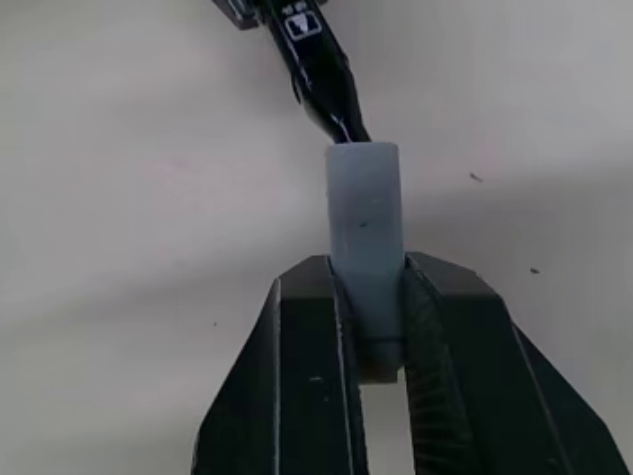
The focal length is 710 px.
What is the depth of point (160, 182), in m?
0.190
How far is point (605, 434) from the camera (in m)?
0.065
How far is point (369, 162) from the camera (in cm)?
9.9
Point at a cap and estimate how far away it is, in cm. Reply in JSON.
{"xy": [360, 224], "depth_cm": 9.5}
